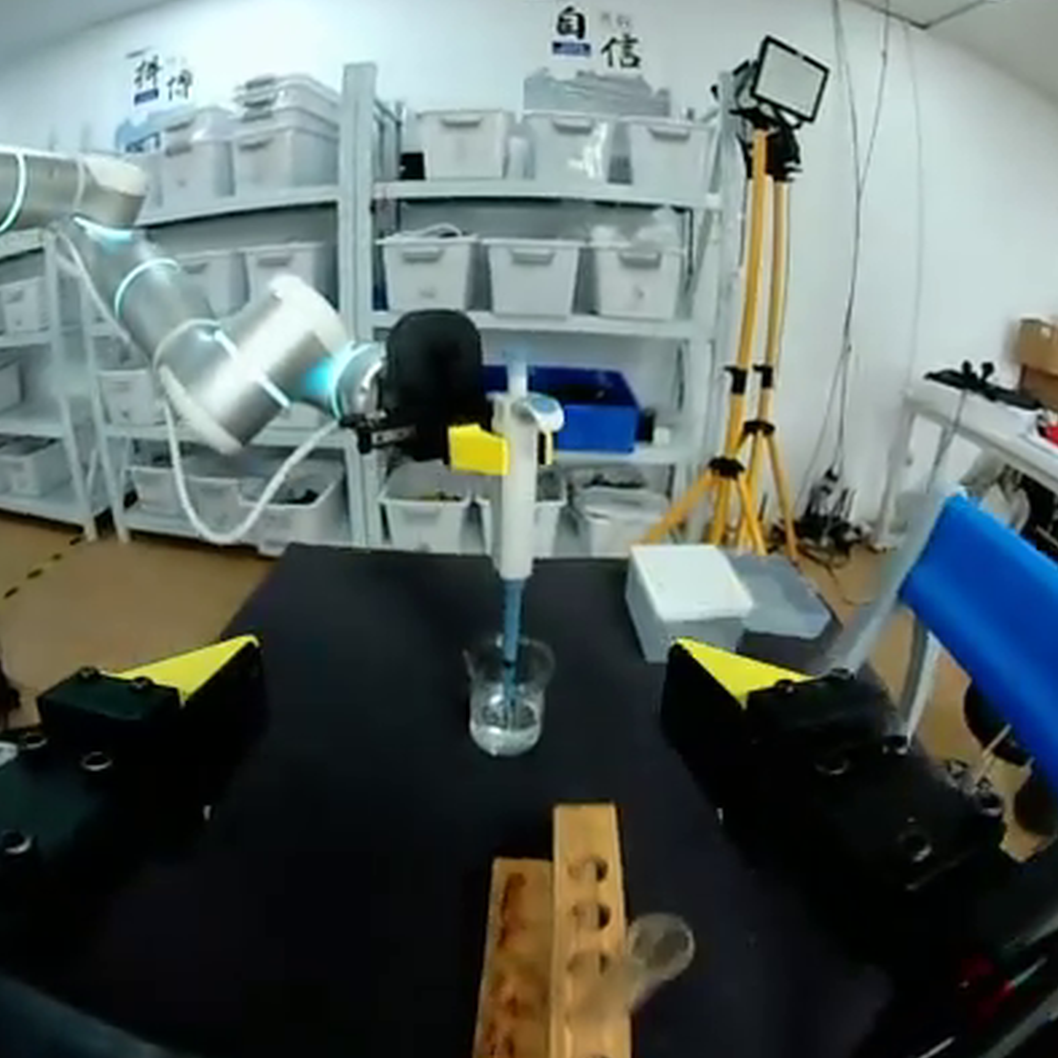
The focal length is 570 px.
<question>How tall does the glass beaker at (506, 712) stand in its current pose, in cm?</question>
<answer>Around 8.0 centimetres</answer>
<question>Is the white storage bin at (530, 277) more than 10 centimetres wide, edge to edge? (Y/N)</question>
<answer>Y</answer>
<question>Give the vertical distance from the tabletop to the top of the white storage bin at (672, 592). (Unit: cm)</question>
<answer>Around 6.6 centimetres</answer>
